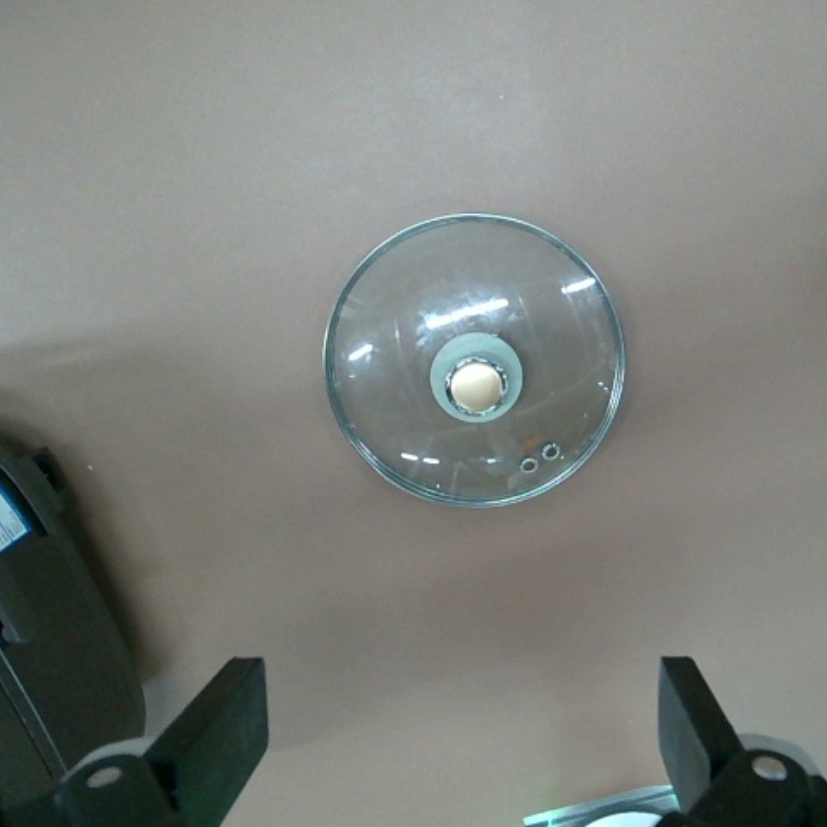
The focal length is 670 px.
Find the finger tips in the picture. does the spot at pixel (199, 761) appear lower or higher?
lower

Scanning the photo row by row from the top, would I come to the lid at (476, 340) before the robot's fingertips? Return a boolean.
true

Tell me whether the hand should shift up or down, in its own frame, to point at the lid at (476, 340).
up

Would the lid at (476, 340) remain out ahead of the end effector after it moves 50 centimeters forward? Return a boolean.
false

